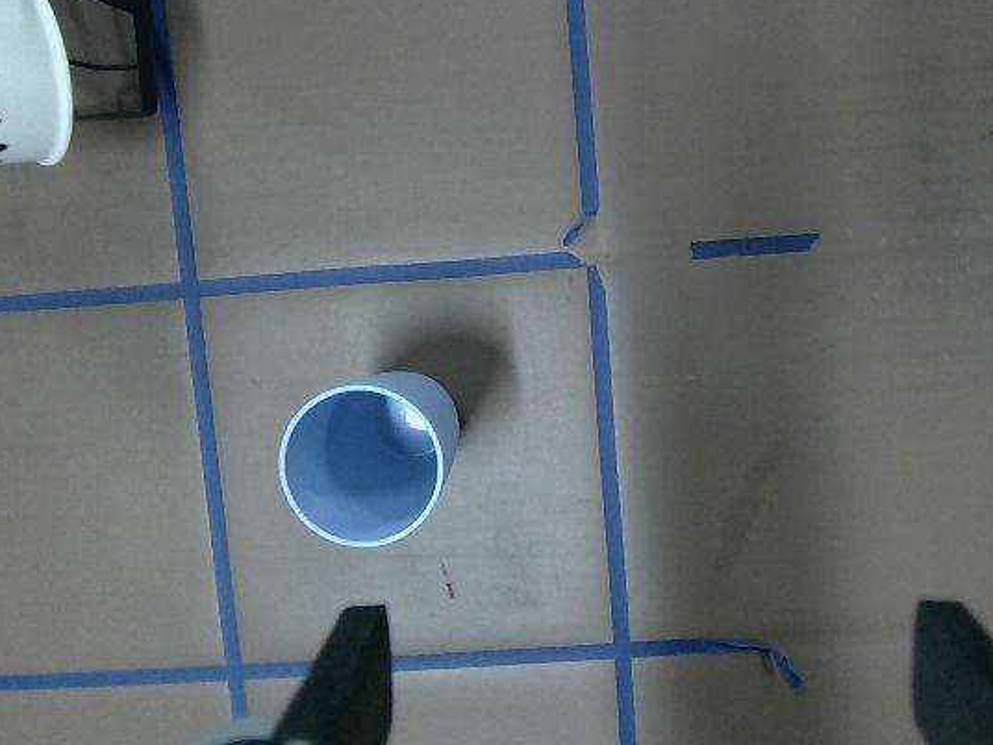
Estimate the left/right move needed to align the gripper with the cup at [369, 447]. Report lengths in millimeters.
left by 141 mm
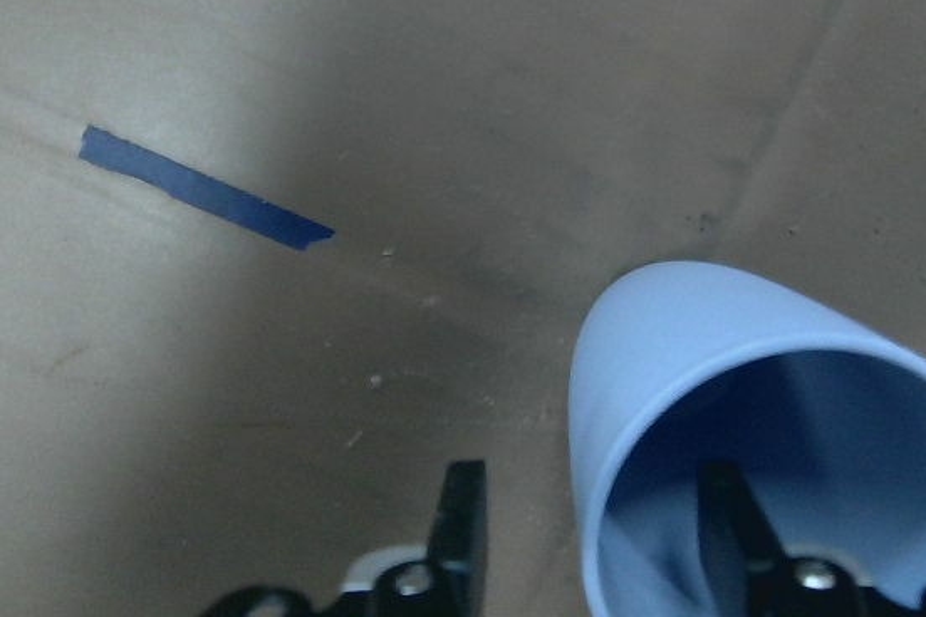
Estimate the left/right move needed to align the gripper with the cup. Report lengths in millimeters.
right by 56 mm
